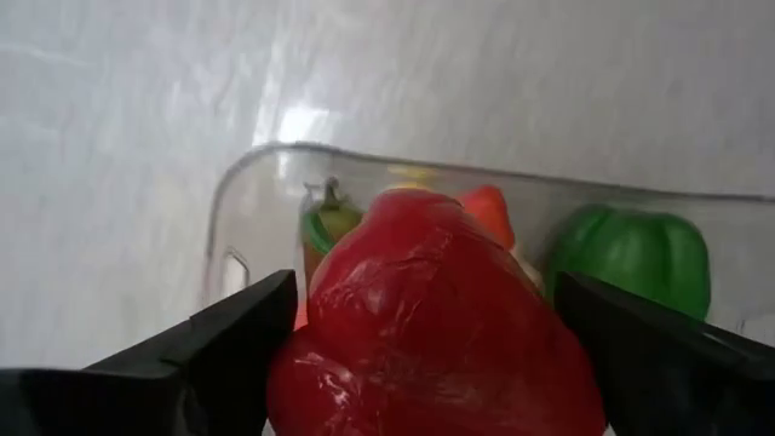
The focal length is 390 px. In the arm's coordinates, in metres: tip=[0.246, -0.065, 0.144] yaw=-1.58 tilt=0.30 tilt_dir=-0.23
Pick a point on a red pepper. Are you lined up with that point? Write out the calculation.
Red pepper: at (423, 327)
Spot straight below the gripper: (427, 290)
Gap right in the picture ≈ -0.007 m
Gap up in the picture ≈ 0.002 m
Picture right, in the arm's axes = (cos(yaw), sin(yaw)) = (cos(-1.58), sin(-1.58)) = (-0.009, -1.000)
Picture up, in the arm's axes = (-sin(yaw), cos(yaw)) = (1.000, -0.009)
Move = gap right × picture right + gap up × picture up = -0.007 × (-0.009, -1.000) + 0.002 × (1.000, -0.009) = (0.002, 0.007) m
New position = tip + move = (0.246, -0.065) + (0.002, 0.007) = (0.248, -0.058) m
Length of the move = √(0.002² + 0.007²) = 0.007 m
Lined up (within 0.02 m)? 0.007 < 0.02, so yes
